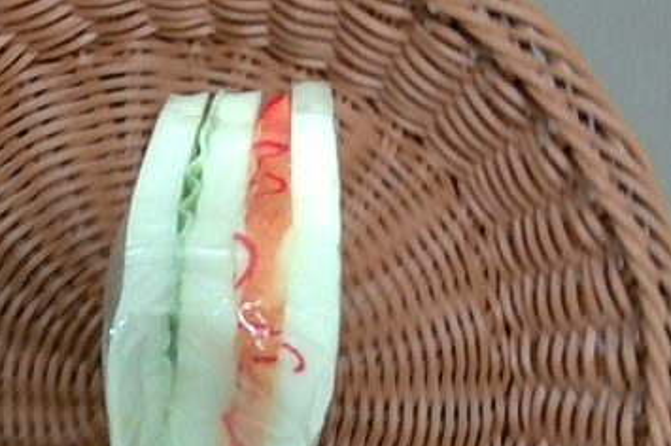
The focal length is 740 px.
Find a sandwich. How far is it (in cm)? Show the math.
Position in the image: (223, 369)
Endpoints: (106, 394), (331, 394)
Size in pixels = 331 - 106 = 225 px
True size ~ 4.4 cm
Depth = focal length * true size / size in pixels = 740 * 4.4 / 225 = 14.5 cm
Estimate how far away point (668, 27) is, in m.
0.245
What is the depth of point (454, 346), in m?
0.236
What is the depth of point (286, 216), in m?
0.154
